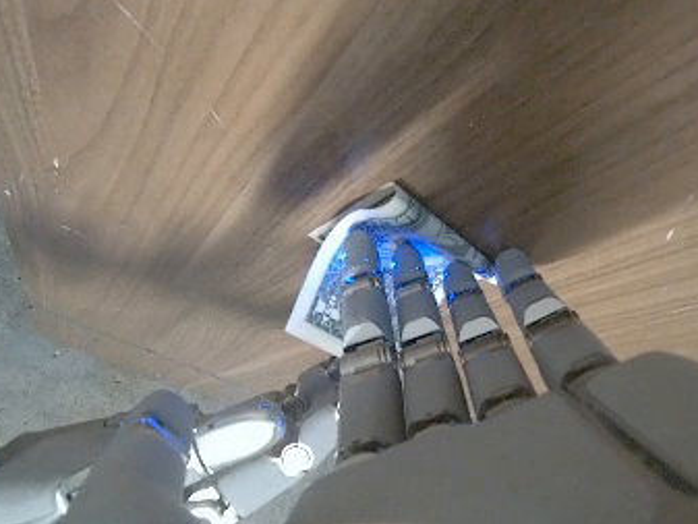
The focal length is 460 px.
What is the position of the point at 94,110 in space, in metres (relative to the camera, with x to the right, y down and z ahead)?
(-0.110, -0.060, 0.229)

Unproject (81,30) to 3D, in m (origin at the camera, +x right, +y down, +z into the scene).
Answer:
(-0.093, -0.074, 0.187)

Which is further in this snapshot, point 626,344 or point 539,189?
point 626,344

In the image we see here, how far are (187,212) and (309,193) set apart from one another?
0.097 meters

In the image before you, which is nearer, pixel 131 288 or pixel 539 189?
pixel 539 189

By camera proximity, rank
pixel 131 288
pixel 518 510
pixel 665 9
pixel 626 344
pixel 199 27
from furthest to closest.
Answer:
1. pixel 131 288
2. pixel 626 344
3. pixel 199 27
4. pixel 665 9
5. pixel 518 510

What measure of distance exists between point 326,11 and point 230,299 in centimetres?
29.1

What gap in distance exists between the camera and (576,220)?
0.590 feet

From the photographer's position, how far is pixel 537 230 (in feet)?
0.629

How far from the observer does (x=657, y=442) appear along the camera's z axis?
0.056 m

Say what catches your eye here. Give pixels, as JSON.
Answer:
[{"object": "dollar bill", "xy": [324, 307]}]

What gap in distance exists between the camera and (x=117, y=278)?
45.2 cm

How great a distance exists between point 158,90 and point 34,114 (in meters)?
0.093

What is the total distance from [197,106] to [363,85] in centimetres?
7.5

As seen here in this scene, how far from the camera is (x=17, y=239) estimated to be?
1.478ft

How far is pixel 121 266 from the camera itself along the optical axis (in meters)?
0.419

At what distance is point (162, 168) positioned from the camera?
25.1cm

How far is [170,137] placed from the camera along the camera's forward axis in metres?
0.226
